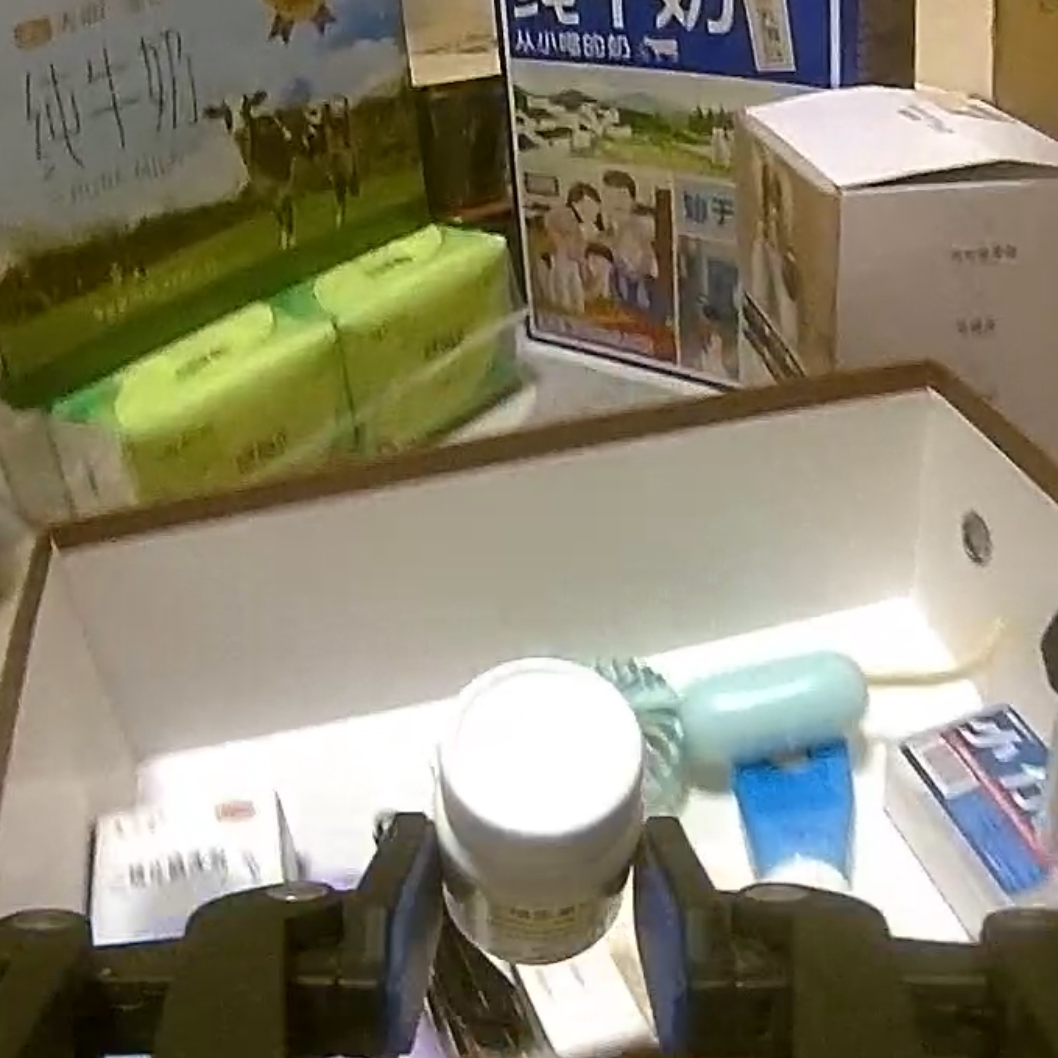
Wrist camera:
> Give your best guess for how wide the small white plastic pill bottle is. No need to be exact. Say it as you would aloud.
Twenty-three millimetres.
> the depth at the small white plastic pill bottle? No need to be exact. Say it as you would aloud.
One hundred twenty-eight millimetres.
